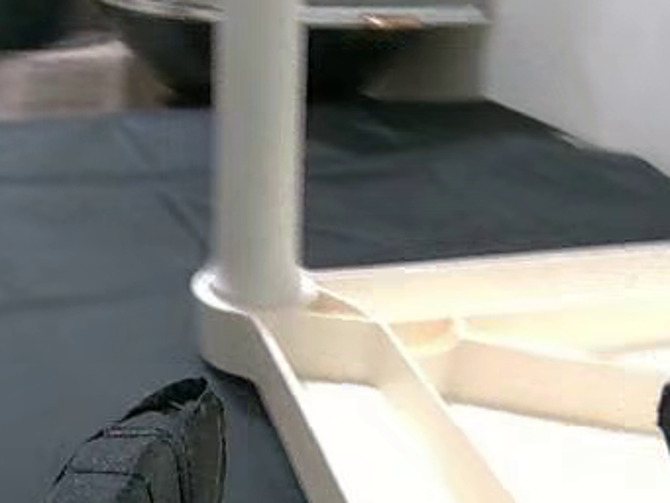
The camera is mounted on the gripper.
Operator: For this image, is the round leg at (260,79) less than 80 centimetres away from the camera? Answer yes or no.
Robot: yes
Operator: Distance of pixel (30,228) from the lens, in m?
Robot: I'd say 0.504 metres.
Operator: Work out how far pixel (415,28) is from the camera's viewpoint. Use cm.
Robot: Roughly 85.0 centimetres from the viewpoint.
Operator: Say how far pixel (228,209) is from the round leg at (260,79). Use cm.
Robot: approx 6.0 centimetres
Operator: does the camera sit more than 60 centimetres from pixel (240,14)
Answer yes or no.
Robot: no
